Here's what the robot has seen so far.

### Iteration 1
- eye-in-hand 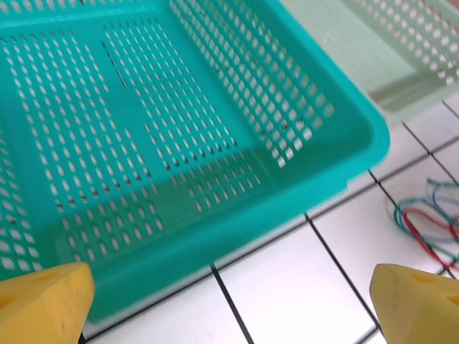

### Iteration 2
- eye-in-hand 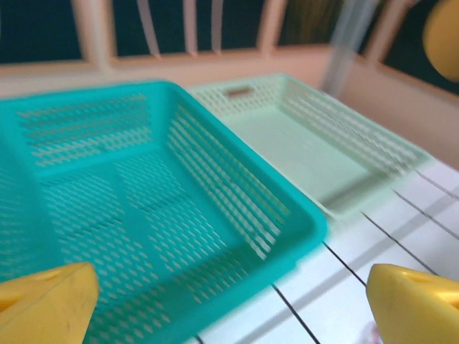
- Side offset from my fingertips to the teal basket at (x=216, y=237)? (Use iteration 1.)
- 0.007 metres to the left.
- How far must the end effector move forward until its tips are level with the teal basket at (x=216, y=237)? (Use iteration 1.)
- 0.033 metres.
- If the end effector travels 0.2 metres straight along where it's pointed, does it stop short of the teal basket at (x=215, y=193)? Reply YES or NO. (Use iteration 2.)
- YES.
